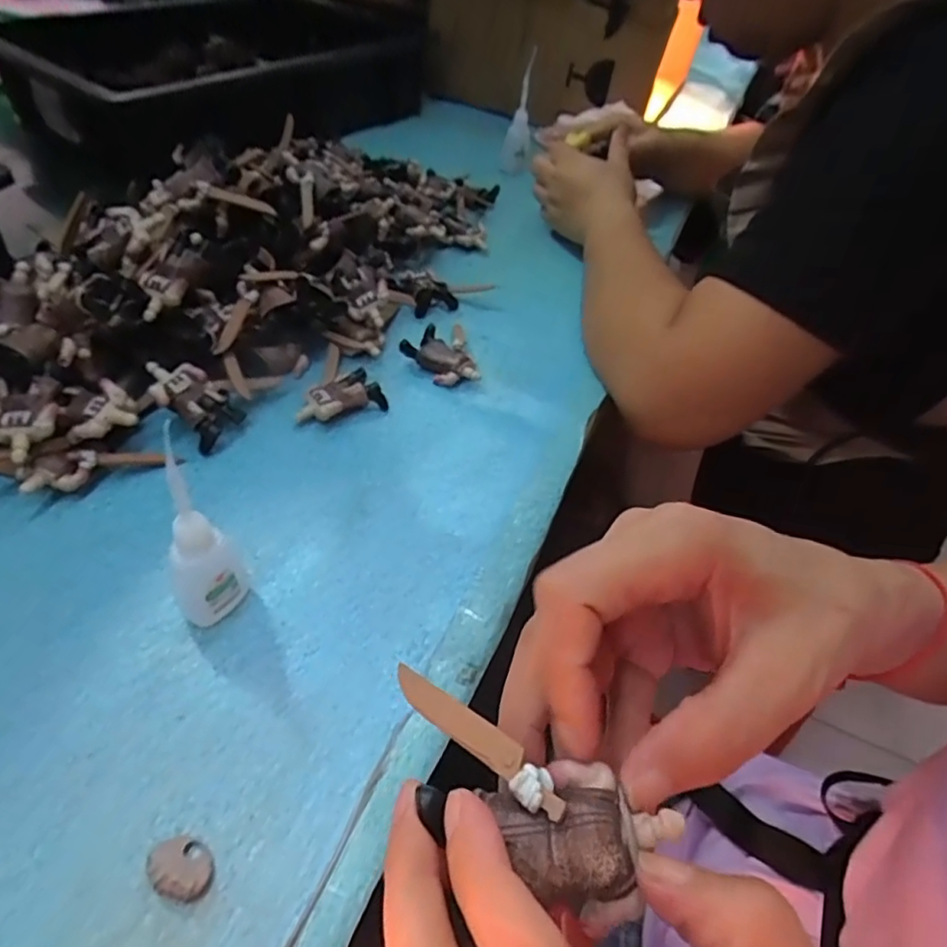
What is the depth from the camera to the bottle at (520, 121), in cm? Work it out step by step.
Edge pixels: (537, 47), (506, 173)
Physical span parallel to the image plane ~ 15.2 cm
Span in the image = sqrt((537 - 506)**2 + (173 - 47)**2) = 130 px
Focal length ~ 610 px
Distance = focal length * physical span / span in the image = 610 * 15.2 / 130 = 71.3 cm
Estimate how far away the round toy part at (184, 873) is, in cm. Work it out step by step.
Edge pixels: (146, 869), (214, 869)
Physical span parallel to the image plane ~ 2.6 cm
Span in the image = 214 - 146 = 68 px
Distance = focal length * physical span / span in the image = 610 * 2.6 / 68 = 23.3 cm
